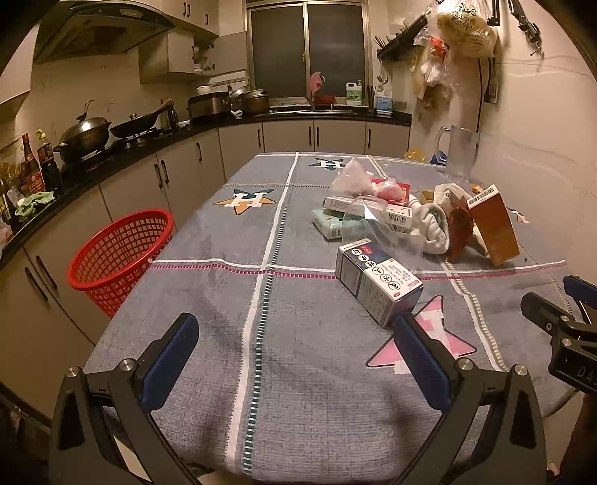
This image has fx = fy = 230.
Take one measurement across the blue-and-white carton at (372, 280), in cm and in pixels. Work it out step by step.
Actual size ≈ 4.8 cm
Edges: (354, 297), (396, 260)
Size in the image = √((396 - 354)² + (297 - 260)²) = 56 px
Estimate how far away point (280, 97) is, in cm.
181.1
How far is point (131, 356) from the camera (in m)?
0.138
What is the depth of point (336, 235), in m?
0.266
